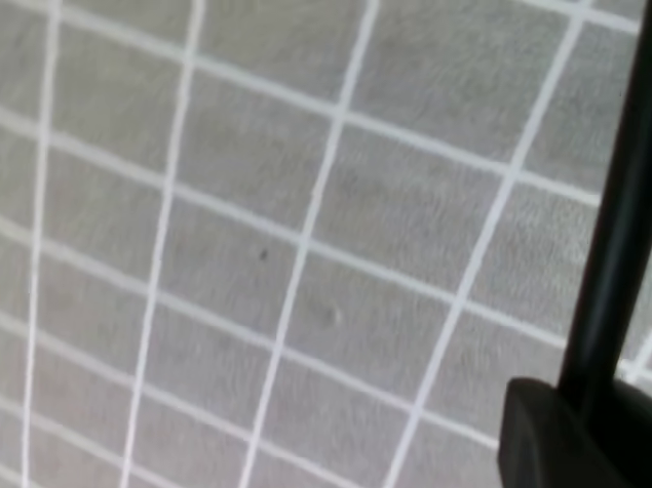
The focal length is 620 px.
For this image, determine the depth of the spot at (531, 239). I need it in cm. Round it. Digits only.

15

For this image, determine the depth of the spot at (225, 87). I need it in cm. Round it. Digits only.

16

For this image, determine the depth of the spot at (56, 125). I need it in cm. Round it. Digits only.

19

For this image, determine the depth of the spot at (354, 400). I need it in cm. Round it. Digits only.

18

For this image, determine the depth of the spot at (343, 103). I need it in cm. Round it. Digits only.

16

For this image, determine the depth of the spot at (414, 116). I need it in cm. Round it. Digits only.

15

